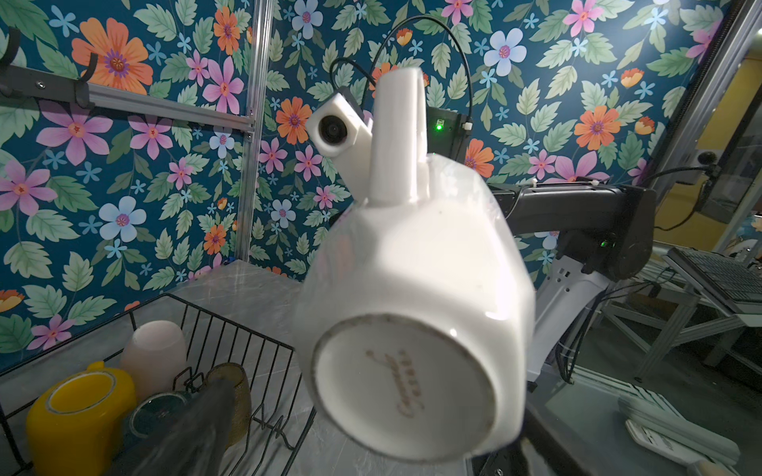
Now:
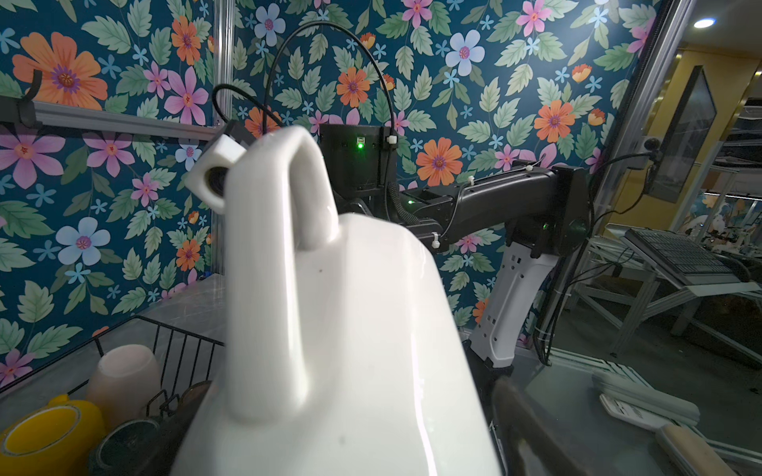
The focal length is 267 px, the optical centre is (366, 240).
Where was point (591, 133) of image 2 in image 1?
[637, 143]
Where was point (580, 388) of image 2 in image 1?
[604, 411]
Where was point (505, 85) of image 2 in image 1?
[546, 87]
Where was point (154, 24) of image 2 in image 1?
[199, 14]
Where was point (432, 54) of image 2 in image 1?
[470, 52]
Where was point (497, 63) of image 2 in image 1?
[538, 64]
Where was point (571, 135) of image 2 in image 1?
[614, 144]
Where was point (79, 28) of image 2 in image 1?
[131, 15]
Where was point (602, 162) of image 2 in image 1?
[647, 174]
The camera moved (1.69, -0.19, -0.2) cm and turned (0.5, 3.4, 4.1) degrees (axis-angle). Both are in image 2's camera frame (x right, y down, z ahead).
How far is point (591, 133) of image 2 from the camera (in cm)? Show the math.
In image 1: (637, 143)
Lens distortion: small
With the camera's turn undone = (637, 143) rotated by (-0.5, -3.4, -4.1) degrees = (599, 133)
Shift in x = 599 - 591 = 8 px, too small to triangulate
Depth by eye ≈ 63.4 cm
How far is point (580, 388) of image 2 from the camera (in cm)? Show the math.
In image 1: (604, 411)
Lens distortion: small, but non-square pixels can throw off triangulation
Depth by eye ≈ 66.0 cm
